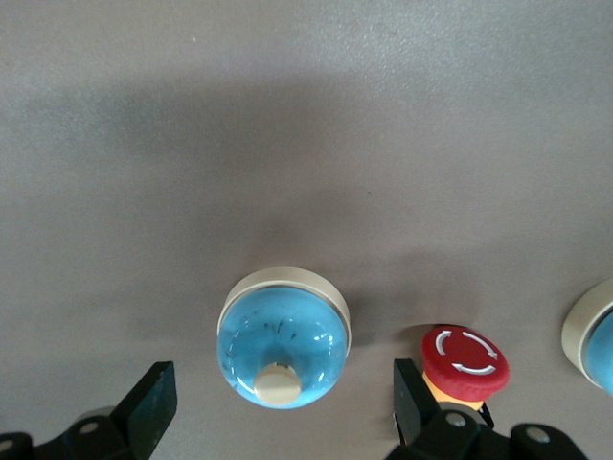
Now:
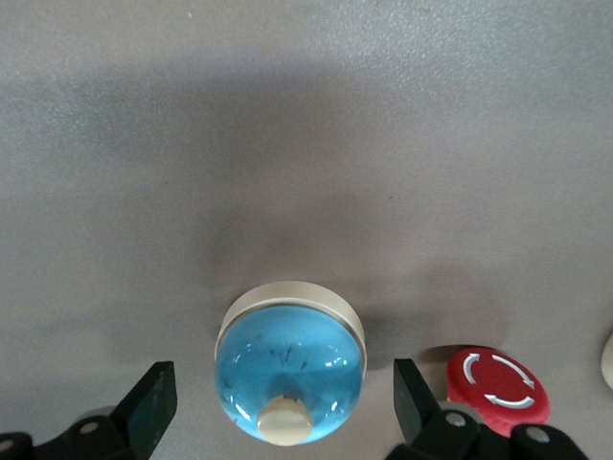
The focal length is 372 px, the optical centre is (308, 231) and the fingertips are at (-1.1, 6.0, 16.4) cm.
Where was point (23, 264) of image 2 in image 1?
[50, 254]
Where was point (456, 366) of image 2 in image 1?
[430, 341]
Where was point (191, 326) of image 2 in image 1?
[196, 307]
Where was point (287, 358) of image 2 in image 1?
[279, 330]
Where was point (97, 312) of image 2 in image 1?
[114, 296]
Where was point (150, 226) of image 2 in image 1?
[161, 219]
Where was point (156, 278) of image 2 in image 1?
[166, 265]
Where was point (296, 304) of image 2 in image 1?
[288, 286]
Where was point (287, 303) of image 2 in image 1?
[280, 285]
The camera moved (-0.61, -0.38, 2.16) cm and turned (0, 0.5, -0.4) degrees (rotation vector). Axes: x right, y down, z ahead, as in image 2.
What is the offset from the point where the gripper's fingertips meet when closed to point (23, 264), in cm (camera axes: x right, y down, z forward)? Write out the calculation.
Match in image 1: (50, 254)
Lens distortion: small
Corrected for the turn = (50, 254) rotated by (0, -0.5, 0.4) degrees = (45, 252)
Disparity in x = 45 - 23 = 22 px
Pixels from centre = 45 - 308 = -263 px
Depth = (focal length * move right - pixels from centre * move ahead) / disparity = (372 * (-0.61) - (-263) * 2.16) / 22 = (-226.92 - (-568.08)) / 22 = 341.16 / 22 = 15.5 cm
Right of the camera = (x - centre x) * depth / focal length = (23 - 308) * 15.5 / 372 = -11.9 cm
Down from the camera = (y - centre y) * depth / focal length = (264 - 231) * 15.5 / 372 = 1.4 cm
From the fingertips = (right, down, depth) - fingertips = (-11.9, 1.4, 15.5) - (-1.1, 6.0, 16.4) = (-10.8, -4.6, -0.9) cm
Between the fingers? no
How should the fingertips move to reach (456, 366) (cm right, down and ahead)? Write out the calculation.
Match in image 1: (430, 341)
Lens distortion: small
Corrected for the turn = (430, 341) rotated by (0, -0.5, 0.4) degrees = (426, 342)
Disparity in x = 426 - 456 = -30 px
Pixels from centre = 426 - 308 = 118 px
Depth = (focal length * move right - pixels from centre * move ahead) / disparity = (372 * (-0.61) - 118 * 2.16) / (-30) = (-226.92 - 254.88) / (-30) = -481.8 / (-30) = 16.1 cm
Right of the camera = (x - centre x) * depth / focal length = (456 - 308) * 16.1 / 372 = 6.4 cm
Down from the camera = (y - centre y) * depth / focal length = (366 - 231) * 16.1 / 372 = 5.8 cm
From the fingertips = (right, down, depth) - fingertips = (6.4, 5.8, 16.1) - (-1.1, 6.0, 16.4) = (7.5, -0.2, -0.3) cm
Between the fingers? no
